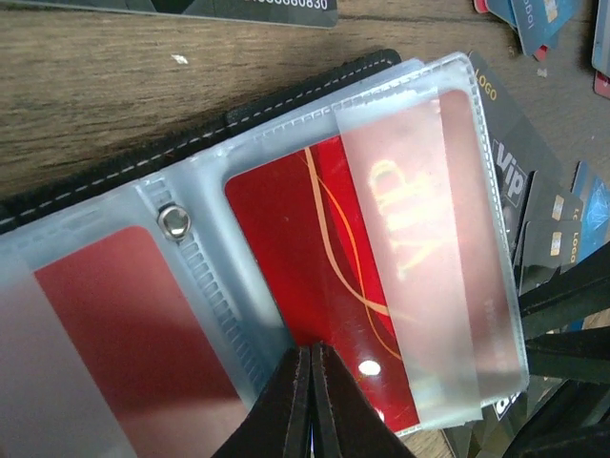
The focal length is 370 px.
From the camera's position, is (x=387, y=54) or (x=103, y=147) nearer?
(x=103, y=147)

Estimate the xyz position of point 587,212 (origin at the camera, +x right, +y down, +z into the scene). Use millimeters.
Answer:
(147, -11, 194)

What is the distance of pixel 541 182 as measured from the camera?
16.3 cm

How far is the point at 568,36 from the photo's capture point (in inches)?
6.52

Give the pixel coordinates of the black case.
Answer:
(286,95)

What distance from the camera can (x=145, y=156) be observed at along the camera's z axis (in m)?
0.07

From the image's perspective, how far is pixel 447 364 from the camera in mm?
100

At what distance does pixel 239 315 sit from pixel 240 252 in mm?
14

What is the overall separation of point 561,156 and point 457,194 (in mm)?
126

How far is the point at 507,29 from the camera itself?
0.14m

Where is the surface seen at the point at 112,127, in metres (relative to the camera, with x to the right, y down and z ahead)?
(-0.038, -0.020, 0.071)

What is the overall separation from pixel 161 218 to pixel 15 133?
2.8cm

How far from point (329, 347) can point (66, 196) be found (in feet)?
0.21

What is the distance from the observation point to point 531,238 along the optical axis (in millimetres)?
162

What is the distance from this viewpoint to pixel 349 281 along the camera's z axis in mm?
90

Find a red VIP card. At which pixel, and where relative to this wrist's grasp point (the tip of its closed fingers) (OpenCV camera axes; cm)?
(334, 239), offset (0.5, -3.3, -0.9)

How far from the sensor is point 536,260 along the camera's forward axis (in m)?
0.17

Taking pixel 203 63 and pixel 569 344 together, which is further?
pixel 569 344
